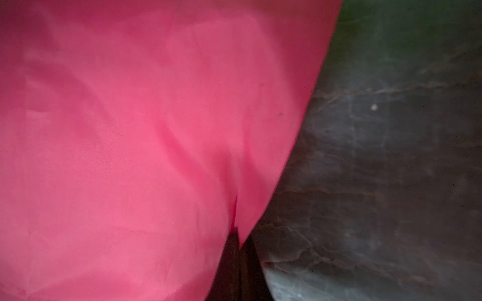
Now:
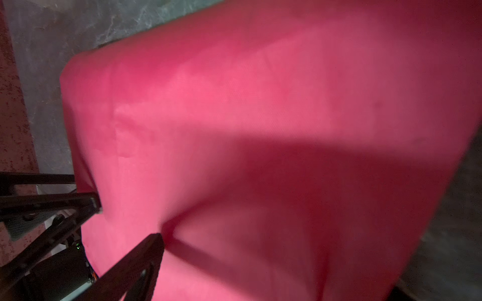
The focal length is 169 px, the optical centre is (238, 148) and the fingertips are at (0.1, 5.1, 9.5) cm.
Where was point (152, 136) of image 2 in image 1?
[81, 90]
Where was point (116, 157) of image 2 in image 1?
[23, 110]
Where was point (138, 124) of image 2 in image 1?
[63, 74]
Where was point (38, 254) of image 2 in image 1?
out of view
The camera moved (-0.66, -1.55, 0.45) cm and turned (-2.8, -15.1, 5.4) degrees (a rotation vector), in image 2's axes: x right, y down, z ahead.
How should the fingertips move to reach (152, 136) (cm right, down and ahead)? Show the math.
Match in image 1: (81, 90)
Lens distortion: small, but non-square pixels can throw off triangulation
Depth ≈ 8.8 cm
Right of the camera = (x - centre x) * depth / focal length = (152 - 238) * 8.8 / 169 = -4.5 cm
Down from the camera = (y - centre y) * depth / focal length = (136 - 148) * 8.8 / 169 = -0.6 cm
From the fingertips = (right, down, depth) - fingertips = (-4.5, -0.6, 8.8) - (0.1, 5.1, 9.5) = (-4.6, -5.7, -0.7) cm
Between the fingers? no
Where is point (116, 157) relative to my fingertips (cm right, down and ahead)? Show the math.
Match in image 1: (23, 110)
Lens distortion: small, but non-square pixels can throw off triangulation
Depth ≈ 10.6 cm
Right of the camera = (x - centre x) * depth / focal length = (116 - 238) * 10.6 / 169 = -7.7 cm
Down from the camera = (y - centre y) * depth / focal length = (157 - 148) * 10.6 / 169 = 0.6 cm
From the fingertips = (right, down, depth) - fingertips = (-7.7, 0.6, 10.6) - (0.1, 5.1, 9.5) = (-7.8, -4.5, 1.1) cm
Between the fingers? no
